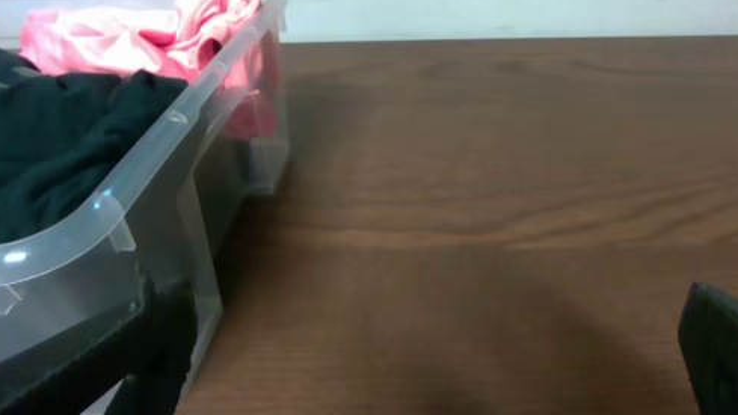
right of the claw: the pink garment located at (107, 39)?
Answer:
No
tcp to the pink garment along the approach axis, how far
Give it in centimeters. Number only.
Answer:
24.6
